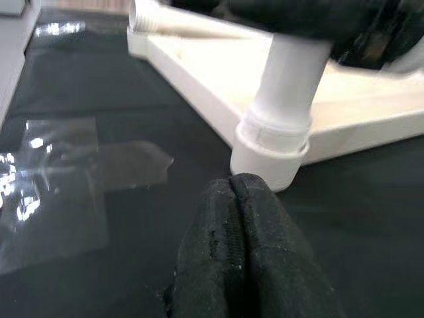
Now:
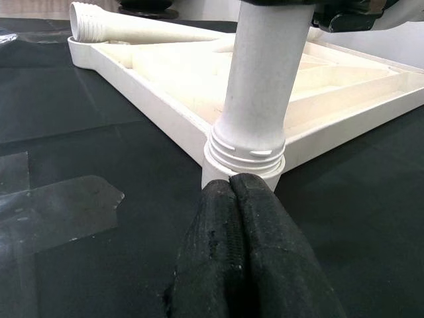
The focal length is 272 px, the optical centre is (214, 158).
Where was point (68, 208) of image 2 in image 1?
[128, 163]
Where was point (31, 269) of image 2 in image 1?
[102, 202]
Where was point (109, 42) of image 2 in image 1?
[162, 34]
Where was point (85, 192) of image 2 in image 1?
[141, 153]
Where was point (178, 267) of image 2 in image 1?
on the gripper
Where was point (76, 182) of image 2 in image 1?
[134, 145]
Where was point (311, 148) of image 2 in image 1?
[343, 138]
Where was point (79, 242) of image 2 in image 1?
[138, 189]
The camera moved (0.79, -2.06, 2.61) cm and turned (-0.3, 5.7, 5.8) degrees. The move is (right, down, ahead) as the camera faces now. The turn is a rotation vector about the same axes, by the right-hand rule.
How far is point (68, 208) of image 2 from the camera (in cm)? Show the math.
Match in image 1: (128, 163)
Lens distortion: small
Without the rotation = (128, 163) rotated by (0.3, -5.7, -5.8) degrees = (98, 172)
Disparity in y = 172 - 208 = -36 px
Pixels from centre = 172 - 158 = 14 px
Depth = (focal length × move down - pixels from centre × move ahead) / disparity = (272 × (-2.06) - 14 × 2.61) / (-36) = (-560.32 - 36.54) / (-36) = -596.86 / (-36) = 16.6 cm
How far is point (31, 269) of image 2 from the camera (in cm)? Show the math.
Match in image 1: (102, 202)
Lens distortion: small
Without the rotation = (102, 202) rotated by (0.3, -5.7, -5.8) degrees = (74, 216)
Disparity in y = 216 - 269 = -53 px
Pixels from centre = 216 - 158 = 58 px
Depth = (focal length × move down - pixels from centre × move ahead) / disparity = (272 × (-2.06) - 58 × 2.61) / (-53) = (-560.32 - 151.38) / (-53) = -711.7 / (-53) = 13.4 cm
